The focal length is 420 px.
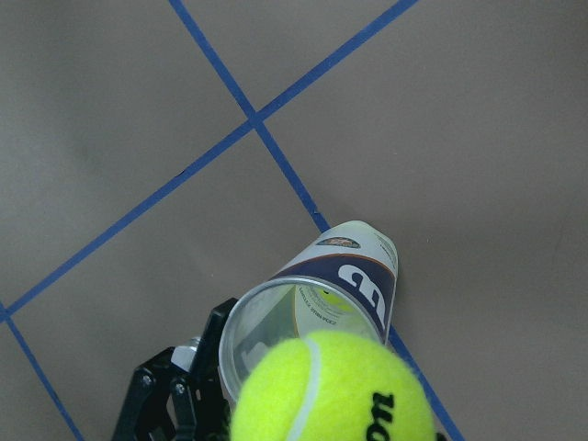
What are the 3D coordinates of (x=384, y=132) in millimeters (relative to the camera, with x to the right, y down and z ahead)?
(78, -75, 368)

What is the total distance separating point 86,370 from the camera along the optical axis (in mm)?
494

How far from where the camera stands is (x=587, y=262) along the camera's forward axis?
1.111 ft

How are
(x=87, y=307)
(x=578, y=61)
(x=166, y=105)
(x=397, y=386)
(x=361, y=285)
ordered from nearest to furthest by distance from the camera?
(x=397, y=386), (x=361, y=285), (x=578, y=61), (x=166, y=105), (x=87, y=307)

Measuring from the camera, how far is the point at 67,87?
44.8 centimetres

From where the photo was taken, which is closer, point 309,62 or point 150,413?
point 150,413

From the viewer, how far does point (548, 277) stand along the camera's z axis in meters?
0.35

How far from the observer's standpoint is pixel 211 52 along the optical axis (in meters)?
0.40

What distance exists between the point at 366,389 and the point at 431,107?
0.961 feet

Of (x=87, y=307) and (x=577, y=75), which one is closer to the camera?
(x=577, y=75)

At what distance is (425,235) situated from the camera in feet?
1.21

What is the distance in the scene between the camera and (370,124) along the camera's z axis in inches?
14.57

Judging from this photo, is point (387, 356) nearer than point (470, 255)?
Yes

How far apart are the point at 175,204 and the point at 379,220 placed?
0.21 m

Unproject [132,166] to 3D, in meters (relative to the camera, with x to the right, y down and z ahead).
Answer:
(-0.167, -0.054, 0.440)

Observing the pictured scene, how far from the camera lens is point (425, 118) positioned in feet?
1.17

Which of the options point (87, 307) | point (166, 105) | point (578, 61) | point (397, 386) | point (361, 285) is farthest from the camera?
point (87, 307)

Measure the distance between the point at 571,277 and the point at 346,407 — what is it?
313mm

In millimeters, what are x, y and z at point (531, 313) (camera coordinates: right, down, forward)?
(199, 80, 355)

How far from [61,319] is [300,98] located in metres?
0.37

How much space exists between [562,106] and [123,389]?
1.691ft

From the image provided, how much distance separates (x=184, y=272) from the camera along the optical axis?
0.44 meters

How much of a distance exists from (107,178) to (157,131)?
0.08 metres
